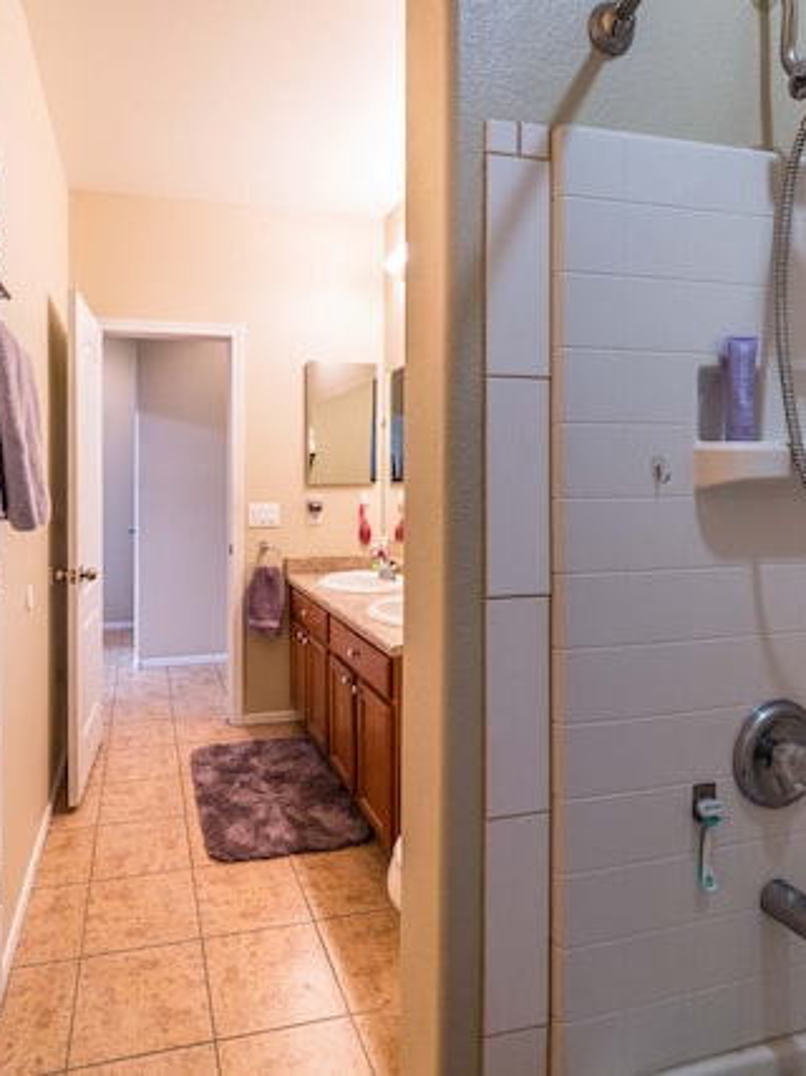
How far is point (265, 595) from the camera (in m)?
3.867
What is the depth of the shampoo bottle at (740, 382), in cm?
117.1
